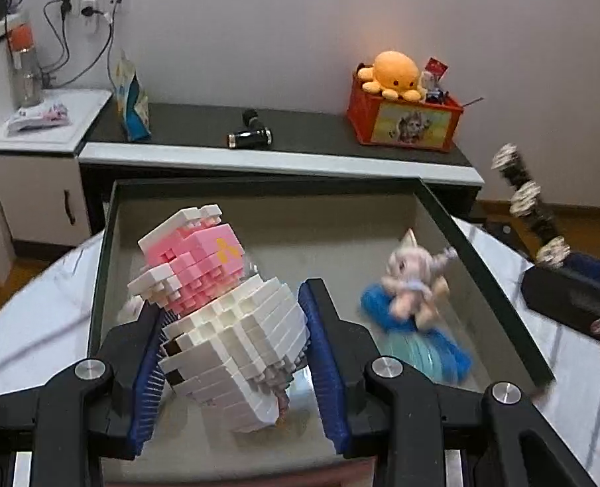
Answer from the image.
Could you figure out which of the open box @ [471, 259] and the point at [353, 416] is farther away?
My answer is the open box @ [471, 259].
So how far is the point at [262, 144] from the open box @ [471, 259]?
85.9cm
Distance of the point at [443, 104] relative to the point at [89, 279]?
About 120.4cm apart.
